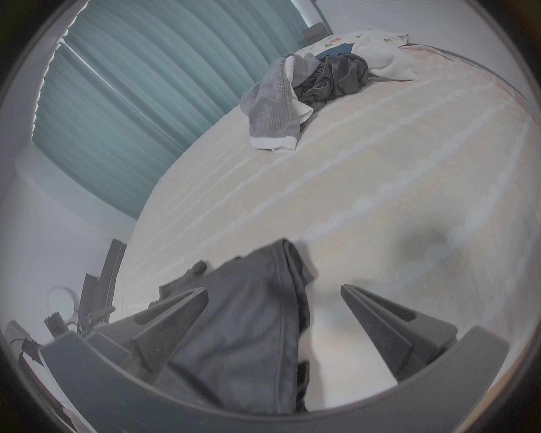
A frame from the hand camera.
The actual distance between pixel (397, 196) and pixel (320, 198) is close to 83 mm.
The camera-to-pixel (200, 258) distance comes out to 231 mm.
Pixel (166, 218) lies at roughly 456 mm from the camera.
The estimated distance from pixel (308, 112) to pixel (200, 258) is 334 mm.
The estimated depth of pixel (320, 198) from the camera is 164 mm.
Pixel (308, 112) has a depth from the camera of 241 mm.
